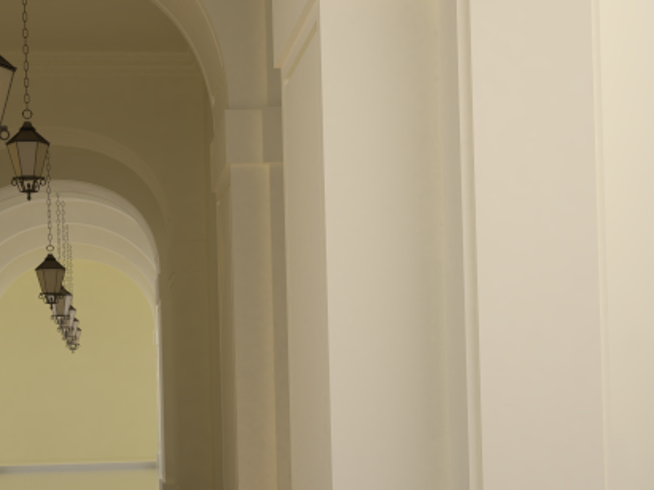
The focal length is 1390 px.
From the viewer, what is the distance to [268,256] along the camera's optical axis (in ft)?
36.0

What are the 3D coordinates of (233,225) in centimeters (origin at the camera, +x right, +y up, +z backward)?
(-74, 15, -1097)

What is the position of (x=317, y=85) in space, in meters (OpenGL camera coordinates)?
(-0.05, 0.75, -6.71)

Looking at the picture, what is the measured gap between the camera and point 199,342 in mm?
19293

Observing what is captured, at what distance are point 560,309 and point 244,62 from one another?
5.48 metres

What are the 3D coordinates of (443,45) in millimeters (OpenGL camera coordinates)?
(527, 906, -6562)

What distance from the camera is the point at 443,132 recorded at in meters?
6.56

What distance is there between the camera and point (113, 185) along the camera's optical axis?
23.9 m

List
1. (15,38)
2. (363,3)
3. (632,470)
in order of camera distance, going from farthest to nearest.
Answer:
1. (15,38)
2. (632,470)
3. (363,3)

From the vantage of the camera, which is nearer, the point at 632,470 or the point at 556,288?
the point at 556,288

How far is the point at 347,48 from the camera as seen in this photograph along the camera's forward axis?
21.6ft

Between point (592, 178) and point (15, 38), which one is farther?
point (15, 38)

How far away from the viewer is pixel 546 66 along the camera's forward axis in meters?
6.32

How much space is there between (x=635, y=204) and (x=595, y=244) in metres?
2.06

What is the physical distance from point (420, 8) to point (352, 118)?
2.01ft

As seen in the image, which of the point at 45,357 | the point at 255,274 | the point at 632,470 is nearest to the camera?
the point at 632,470

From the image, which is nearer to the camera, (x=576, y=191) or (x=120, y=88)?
(x=576, y=191)

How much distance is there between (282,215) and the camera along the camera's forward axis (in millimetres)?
10930

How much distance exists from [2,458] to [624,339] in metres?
38.8

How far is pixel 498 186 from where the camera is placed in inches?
245

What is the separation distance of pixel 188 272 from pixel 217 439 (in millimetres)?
2537

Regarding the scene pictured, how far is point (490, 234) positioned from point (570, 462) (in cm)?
106

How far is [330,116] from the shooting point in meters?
6.54
